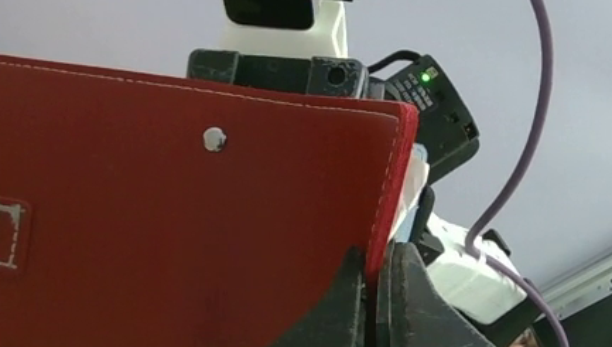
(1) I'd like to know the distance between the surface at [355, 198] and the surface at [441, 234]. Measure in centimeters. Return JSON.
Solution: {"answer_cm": 32}
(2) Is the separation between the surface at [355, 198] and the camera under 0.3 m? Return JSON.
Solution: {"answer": true}
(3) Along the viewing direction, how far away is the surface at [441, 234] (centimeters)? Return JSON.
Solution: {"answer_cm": 45}
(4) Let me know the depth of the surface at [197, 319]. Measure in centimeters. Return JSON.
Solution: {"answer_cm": 16}
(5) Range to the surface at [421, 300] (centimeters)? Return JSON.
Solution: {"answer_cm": 11}
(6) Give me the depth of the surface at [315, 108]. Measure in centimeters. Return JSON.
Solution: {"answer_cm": 15}
